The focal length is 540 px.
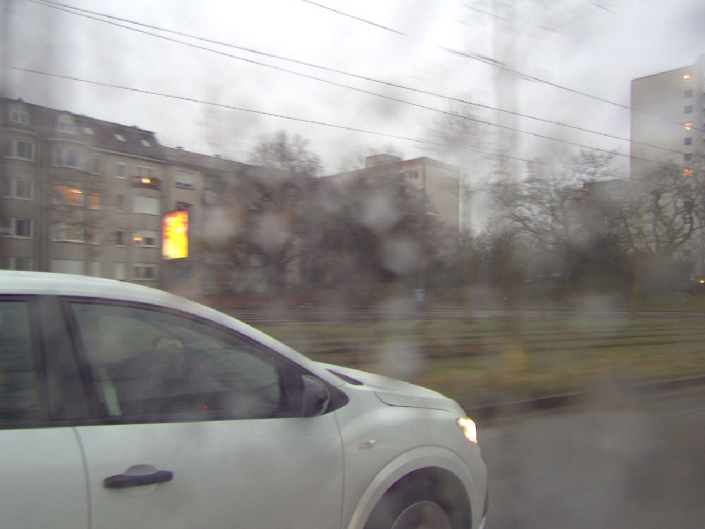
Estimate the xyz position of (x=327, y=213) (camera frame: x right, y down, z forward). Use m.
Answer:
(-1.92, -3.54, 39.20)

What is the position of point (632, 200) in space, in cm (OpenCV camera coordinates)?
(1333, -292, 2785)

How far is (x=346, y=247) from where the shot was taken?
40256mm

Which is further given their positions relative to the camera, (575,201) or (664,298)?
(664,298)

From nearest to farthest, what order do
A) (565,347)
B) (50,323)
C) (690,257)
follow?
(50,323) < (565,347) < (690,257)

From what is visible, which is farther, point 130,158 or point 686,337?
point 130,158

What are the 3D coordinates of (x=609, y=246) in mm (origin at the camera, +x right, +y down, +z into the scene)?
(22257, -1511, 50532)

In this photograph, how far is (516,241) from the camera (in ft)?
27.2

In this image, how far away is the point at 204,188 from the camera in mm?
52322

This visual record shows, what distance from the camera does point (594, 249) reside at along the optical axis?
51245mm

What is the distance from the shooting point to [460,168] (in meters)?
21.7

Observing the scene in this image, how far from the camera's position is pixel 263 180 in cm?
3210

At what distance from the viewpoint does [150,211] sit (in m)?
47.1

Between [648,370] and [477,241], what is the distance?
37.5 m

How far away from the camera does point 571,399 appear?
7.32 meters

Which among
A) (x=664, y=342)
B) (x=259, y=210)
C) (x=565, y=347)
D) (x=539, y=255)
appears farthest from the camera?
(x=259, y=210)

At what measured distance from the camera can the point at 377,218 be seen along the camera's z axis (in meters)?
41.1

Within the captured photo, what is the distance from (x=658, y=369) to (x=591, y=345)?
391 cm

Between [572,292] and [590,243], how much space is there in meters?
7.58

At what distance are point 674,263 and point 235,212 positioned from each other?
4437 cm

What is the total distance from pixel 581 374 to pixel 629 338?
8225mm

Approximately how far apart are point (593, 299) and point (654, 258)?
41.2ft

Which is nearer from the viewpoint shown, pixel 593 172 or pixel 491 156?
pixel 491 156
